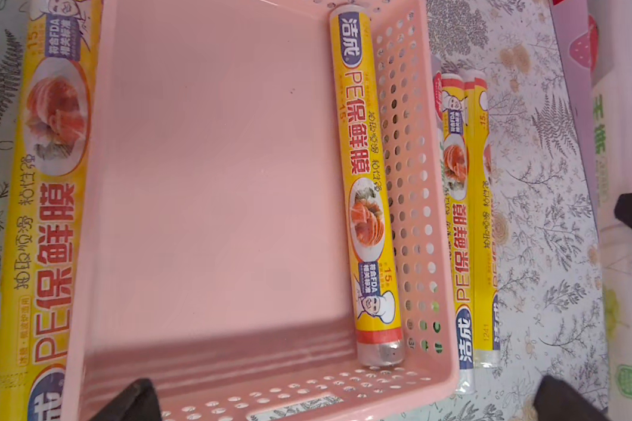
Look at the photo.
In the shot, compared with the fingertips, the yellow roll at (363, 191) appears higher.
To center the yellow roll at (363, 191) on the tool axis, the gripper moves 0.7 centimeters right and 8.9 centimeters down.
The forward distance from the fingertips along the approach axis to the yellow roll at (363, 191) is 23.8 centimeters.
